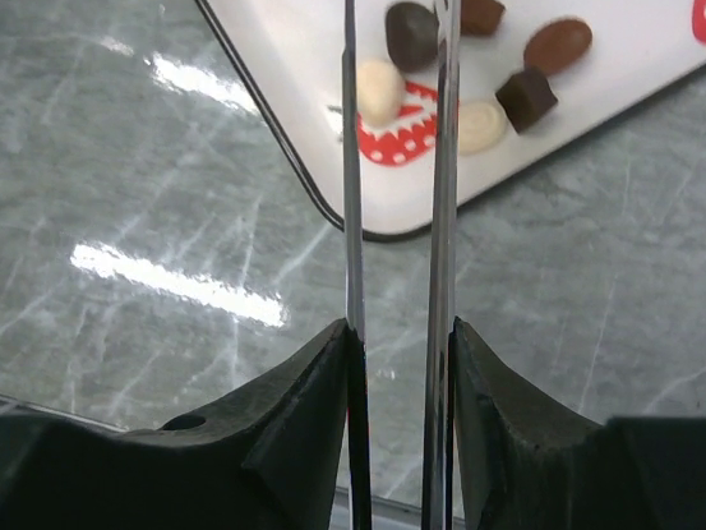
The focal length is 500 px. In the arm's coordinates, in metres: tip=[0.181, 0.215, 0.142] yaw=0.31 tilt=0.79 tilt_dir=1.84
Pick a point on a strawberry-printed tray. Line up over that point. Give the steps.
Strawberry-printed tray: at (659, 22)
Going straight down, the gripper lands at: (401, 284)
Offset right in the image ≈ 0.142 m
Offset up in the image ≈ 0.146 m
Image right, in the arm's axes = (cos(yaw), sin(yaw)) = (cos(0.31), sin(0.31)) = (0.952, 0.305)
Image up, in the arm's axes = (-sin(yaw), cos(yaw)) = (-0.305, 0.952)
Move = offset right × image right + offset up × image up = 0.142 × (0.952, 0.305) + 0.146 × (-0.305, 0.952) = (0.091, 0.182) m
New position = tip + move = (0.181, 0.215) + (0.091, 0.182) = (0.272, 0.397) m
Length of the move = √(0.091² + 0.182²) = 0.203 m
Lined up already (within 0.02 m)? 0.203 ≥ 0.02, so no
